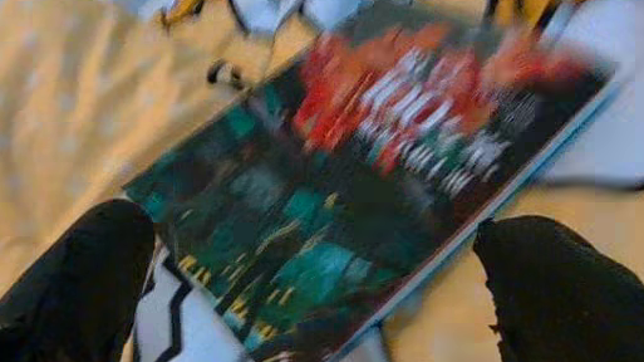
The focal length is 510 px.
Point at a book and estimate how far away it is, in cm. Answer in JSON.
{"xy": [311, 208], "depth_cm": 22.2}
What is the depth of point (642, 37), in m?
0.214
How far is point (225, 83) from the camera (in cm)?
28.9
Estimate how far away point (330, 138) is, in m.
0.242
